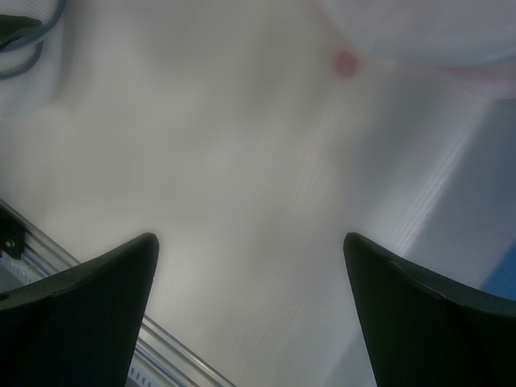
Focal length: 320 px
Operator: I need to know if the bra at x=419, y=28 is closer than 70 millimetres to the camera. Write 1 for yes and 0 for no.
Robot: 0
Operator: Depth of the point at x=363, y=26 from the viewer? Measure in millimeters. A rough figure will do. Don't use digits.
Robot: One hundred sixty-five millimetres.
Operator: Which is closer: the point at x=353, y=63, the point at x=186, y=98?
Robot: The point at x=353, y=63.
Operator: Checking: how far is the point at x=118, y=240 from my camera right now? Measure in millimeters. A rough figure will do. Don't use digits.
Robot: Four hundred two millimetres.
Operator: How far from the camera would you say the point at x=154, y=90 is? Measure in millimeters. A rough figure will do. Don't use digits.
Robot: Three hundred twelve millimetres.
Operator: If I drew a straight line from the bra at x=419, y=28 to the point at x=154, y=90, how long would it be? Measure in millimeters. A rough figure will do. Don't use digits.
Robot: Two hundred forty millimetres.
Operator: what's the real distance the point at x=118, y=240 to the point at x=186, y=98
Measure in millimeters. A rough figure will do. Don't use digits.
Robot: Two hundred thirteen millimetres.
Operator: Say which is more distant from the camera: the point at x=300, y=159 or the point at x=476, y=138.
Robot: The point at x=300, y=159.
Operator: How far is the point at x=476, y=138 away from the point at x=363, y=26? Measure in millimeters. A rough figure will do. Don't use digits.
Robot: One hundred eleven millimetres.
